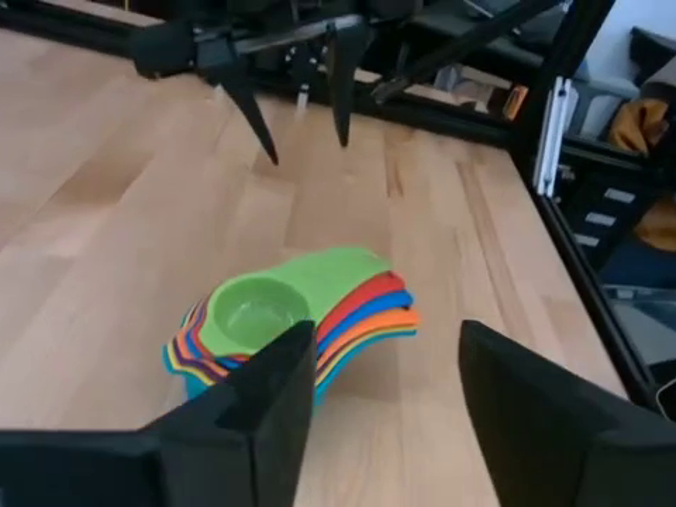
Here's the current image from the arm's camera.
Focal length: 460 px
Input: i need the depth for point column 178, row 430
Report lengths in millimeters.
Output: 57 millimetres
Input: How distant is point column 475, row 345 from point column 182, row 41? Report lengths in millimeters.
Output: 270 millimetres
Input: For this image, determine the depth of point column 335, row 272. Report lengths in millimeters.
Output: 266 millimetres
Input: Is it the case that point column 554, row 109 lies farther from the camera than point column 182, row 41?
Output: yes
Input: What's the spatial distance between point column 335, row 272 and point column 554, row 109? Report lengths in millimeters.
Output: 464 millimetres
